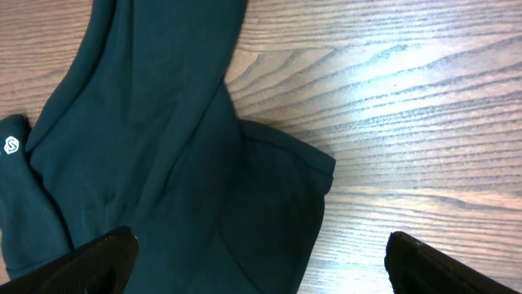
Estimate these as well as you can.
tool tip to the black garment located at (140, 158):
7.4 in
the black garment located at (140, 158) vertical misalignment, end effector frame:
down 1.7 in
